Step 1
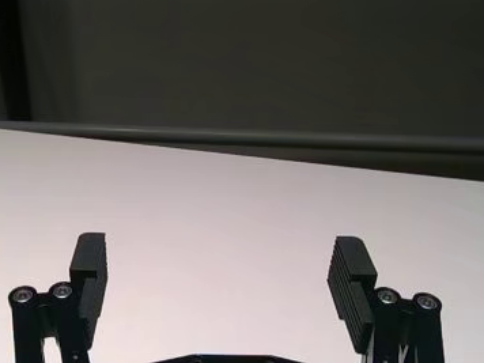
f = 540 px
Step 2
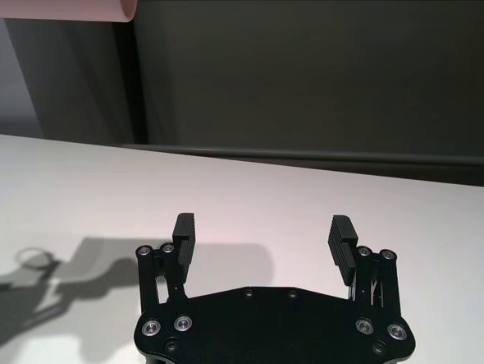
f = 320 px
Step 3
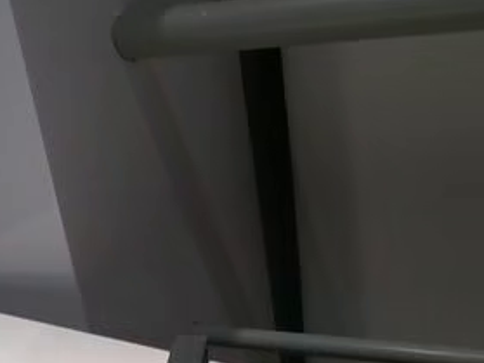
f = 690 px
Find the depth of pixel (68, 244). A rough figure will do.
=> 65 centimeters
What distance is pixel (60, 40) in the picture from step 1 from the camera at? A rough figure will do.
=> 90 centimeters
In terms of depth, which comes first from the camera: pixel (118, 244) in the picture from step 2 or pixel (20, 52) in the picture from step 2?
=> Pixel (118, 244) in the picture from step 2
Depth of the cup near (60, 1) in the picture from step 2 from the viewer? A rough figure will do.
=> 16 centimeters
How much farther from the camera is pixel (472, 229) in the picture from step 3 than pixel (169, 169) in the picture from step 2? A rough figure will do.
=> 37 centimeters
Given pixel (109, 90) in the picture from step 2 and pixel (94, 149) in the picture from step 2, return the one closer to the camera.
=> Pixel (94, 149) in the picture from step 2
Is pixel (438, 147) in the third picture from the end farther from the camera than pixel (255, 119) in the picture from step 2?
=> No
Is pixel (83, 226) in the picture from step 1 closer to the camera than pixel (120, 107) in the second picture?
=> Yes
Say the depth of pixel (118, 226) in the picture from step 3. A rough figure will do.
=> 71 centimeters
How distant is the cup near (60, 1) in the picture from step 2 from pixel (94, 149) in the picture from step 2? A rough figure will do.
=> 38 centimeters
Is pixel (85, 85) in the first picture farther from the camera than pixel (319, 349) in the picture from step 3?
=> Yes
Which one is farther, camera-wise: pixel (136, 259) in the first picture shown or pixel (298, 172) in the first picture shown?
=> Pixel (298, 172) in the first picture shown
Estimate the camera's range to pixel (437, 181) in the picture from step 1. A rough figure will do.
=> 44 centimeters
